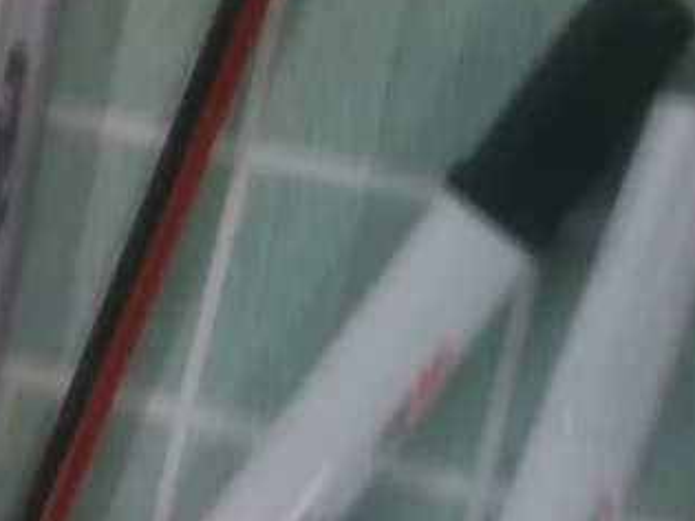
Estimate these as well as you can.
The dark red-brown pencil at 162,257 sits 8.4 inches from the camera.
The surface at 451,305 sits 7.2 inches from the camera.
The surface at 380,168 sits 8.0 inches from the camera.
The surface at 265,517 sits 7.3 inches from the camera.
